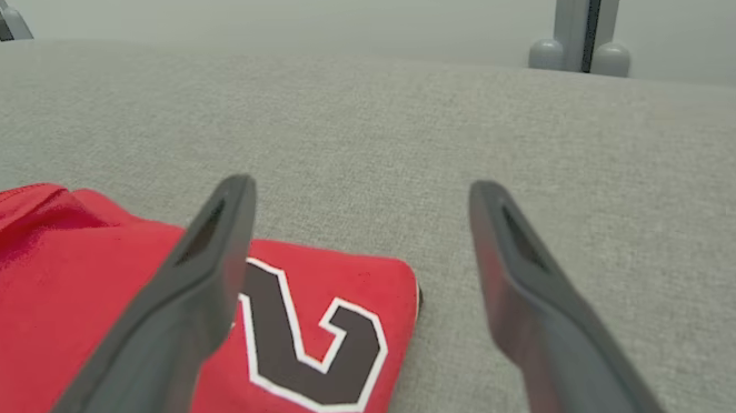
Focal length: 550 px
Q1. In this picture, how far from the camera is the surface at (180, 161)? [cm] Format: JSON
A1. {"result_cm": 31.9}

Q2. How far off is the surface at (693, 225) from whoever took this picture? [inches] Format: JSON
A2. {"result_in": 9.4}

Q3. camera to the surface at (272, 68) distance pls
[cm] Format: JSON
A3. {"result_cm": 42.4}

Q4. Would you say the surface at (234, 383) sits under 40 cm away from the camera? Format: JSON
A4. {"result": true}

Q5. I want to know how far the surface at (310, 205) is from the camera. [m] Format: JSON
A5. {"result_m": 0.276}

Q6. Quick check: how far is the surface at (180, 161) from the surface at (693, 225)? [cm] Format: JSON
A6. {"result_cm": 26.9}

